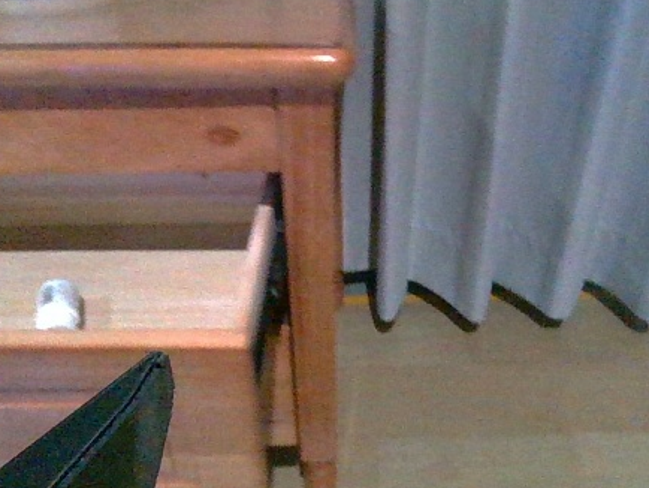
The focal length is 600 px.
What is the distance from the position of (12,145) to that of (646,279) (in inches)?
33.42

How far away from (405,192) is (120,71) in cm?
51.5

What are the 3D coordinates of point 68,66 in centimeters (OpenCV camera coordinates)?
(-16.2, -11.2, 38.6)

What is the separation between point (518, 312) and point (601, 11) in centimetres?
48.4

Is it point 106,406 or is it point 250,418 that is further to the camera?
point 250,418

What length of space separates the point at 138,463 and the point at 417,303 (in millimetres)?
935

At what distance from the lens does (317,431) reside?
0.585 meters

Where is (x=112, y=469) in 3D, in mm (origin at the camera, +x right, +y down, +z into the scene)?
(-29, 31, 83)

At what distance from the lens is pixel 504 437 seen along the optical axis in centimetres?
76.1

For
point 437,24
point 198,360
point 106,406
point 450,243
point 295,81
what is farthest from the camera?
point 450,243

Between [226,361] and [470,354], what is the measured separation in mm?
644

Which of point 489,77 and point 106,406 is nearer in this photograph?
point 106,406

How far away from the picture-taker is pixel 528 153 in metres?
0.813

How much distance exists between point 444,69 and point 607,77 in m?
0.204

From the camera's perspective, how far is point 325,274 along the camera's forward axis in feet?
1.572

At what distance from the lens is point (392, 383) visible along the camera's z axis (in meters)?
0.852

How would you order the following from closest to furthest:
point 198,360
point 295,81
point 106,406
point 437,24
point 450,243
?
1. point 106,406
2. point 198,360
3. point 295,81
4. point 437,24
5. point 450,243

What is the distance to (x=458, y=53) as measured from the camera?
754mm

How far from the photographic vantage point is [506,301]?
39.33 inches

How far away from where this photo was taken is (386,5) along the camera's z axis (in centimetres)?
71.4

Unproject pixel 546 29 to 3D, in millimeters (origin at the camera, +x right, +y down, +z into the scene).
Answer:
(275, -266, 716)

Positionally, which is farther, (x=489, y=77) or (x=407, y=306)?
(x=407, y=306)

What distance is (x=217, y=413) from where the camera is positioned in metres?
0.345
